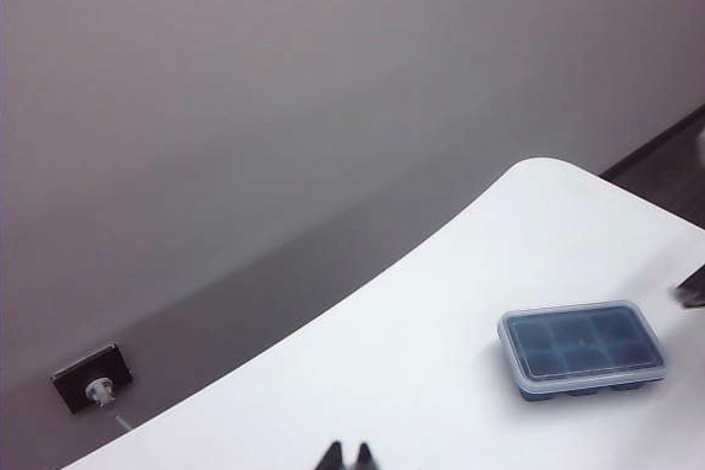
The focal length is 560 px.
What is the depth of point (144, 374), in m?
0.842
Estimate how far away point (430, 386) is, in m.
0.423
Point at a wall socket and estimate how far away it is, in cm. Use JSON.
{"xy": [86, 378], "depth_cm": 77.1}
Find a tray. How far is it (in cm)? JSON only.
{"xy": [582, 354], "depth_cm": 40.7}
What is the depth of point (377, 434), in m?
0.394
